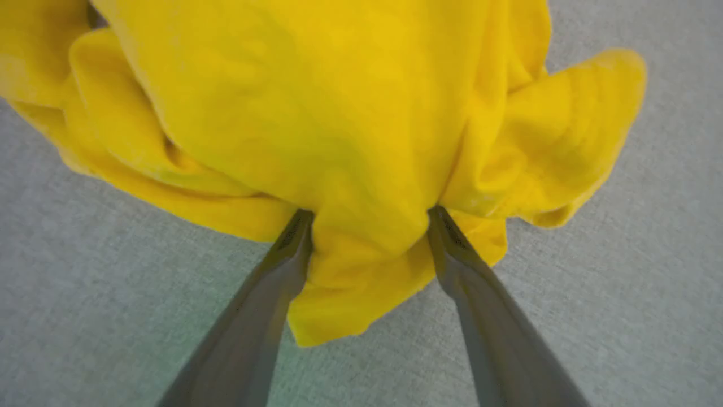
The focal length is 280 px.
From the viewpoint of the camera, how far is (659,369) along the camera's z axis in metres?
0.107

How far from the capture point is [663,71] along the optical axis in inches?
5.09

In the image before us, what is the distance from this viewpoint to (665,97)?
127 millimetres

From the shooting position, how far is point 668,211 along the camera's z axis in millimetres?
118
